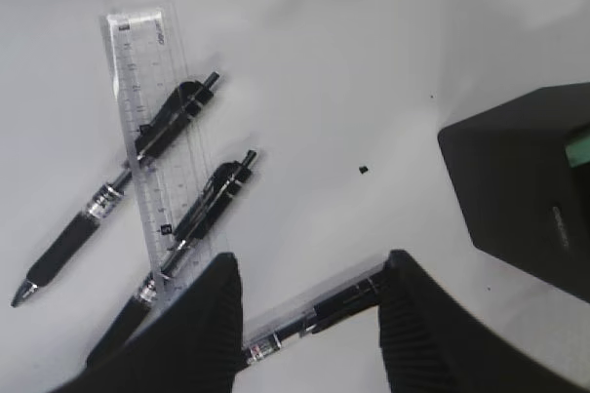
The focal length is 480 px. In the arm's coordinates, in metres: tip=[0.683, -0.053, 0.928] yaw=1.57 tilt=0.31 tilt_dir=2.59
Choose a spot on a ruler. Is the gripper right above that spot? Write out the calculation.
Ruler: pixel (146, 56)
Where the gripper would land: (262, 172)
Gap right in the picture ≈ -0.055 m
Gap up in the picture ≈ 0.060 m
Picture right, in the arm's axes = (cos(yaw), sin(yaw)) = (cos(1.57), sin(1.57)) = (0.001, 1.000)
Picture up, in the arm's axes = (-sin(yaw), cos(yaw)) = (-1.000, 0.001)
Move = gap right * picture right + gap up * picture up = -0.055 * (0.001, 1.000) + 0.060 * (-1.000, 0.001) = (-0.060, -0.055) m
Goal = tip + move = (0.683, -0.053) + (-0.060, -0.055) = (0.623, -0.108) m
Distance to move = sqrt((-0.060)^2 + (-0.055)^2) = 0.081 m
Lined up (within 0.02 m)? 0.081 >= 0.02, so no
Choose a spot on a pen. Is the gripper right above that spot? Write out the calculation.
Pen: pixel (185, 102)
Where the gripper would land: (262, 172)
Gap right in the picture ≈ -0.037 m
Gap up in the picture ≈ 0.037 m
Picture right, in the arm's axes = (cos(yaw), sin(yaw)) = (cos(1.57), sin(1.57)) = (0.001, 1.000)
Picture up, in the arm's axes = (-sin(yaw), cos(yaw)) = (-1.000, 0.001)
Move = gap right * picture right + gap up * picture up = -0.037 * (0.001, 1.000) + 0.037 * (-1.000, 0.001) = (-0.037, -0.037) m
Goal = tip + move = (0.683, -0.053) + (-0.037, -0.037) = (0.646, -0.090) m
Distance to move = sqrt((-0.037)^2 + (-0.037)^2) = 0.052 m
Lined up (within 0.02 m)? 0.052 >= 0.02, so no
